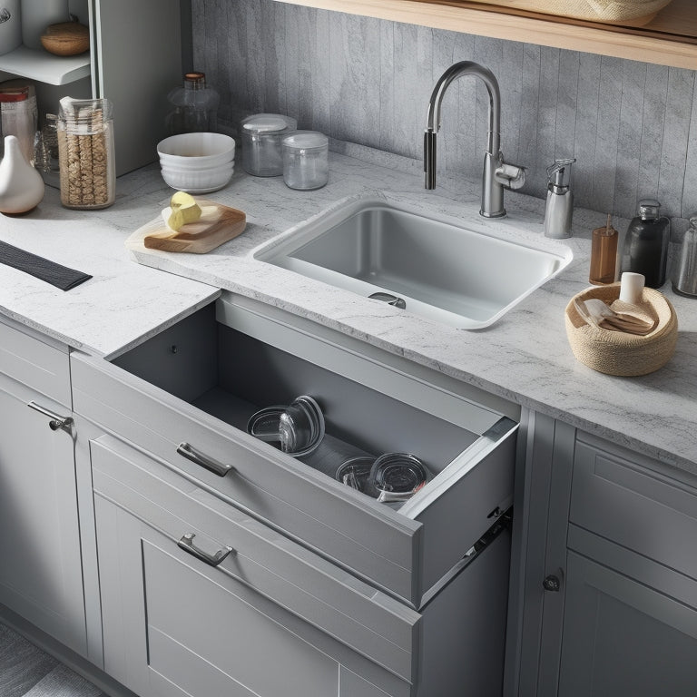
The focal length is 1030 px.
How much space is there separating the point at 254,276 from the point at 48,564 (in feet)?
2.44

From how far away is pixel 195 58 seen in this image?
2498 millimetres

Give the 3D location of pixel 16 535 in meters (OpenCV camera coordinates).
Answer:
(-0.68, 0.38, 2.11)

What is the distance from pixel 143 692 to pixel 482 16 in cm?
140

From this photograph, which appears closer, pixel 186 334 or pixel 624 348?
pixel 624 348

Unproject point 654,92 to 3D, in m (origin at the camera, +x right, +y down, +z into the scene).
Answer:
(0.56, -0.47, 1.88)

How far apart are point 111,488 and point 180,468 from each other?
208 millimetres

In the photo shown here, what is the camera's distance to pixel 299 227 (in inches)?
81.0

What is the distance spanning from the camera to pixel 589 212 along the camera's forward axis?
6.70 ft

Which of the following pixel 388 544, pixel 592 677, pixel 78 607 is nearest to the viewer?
pixel 388 544

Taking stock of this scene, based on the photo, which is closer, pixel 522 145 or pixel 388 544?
pixel 388 544

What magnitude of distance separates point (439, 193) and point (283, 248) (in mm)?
382

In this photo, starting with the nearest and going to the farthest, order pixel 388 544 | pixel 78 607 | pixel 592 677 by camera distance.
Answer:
1. pixel 388 544
2. pixel 592 677
3. pixel 78 607

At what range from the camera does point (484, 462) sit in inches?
58.8

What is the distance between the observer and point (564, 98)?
1994 millimetres

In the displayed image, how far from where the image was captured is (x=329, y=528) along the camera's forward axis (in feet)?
4.82

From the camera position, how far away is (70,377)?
1788mm

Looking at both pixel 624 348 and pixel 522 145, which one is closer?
pixel 624 348

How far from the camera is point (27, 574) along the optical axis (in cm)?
214

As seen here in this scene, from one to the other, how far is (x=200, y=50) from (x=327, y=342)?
1050 millimetres

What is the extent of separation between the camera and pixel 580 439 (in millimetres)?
1520

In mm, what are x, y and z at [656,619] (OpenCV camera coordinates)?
(467, 410, 1561)

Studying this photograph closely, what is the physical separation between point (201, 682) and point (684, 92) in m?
1.37
